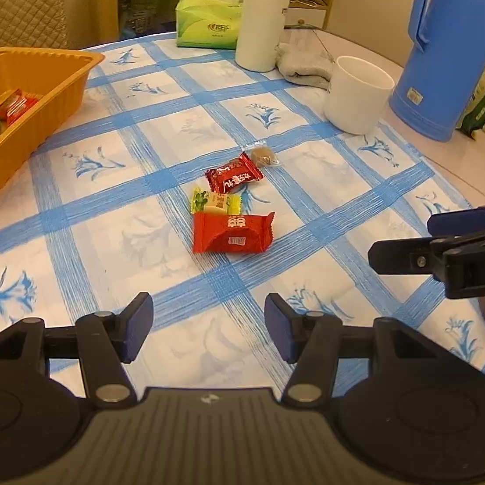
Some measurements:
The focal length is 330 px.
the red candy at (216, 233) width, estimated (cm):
3.0
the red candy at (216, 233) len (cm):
6.3
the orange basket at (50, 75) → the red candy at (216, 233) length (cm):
32.9
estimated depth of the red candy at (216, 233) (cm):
25.4
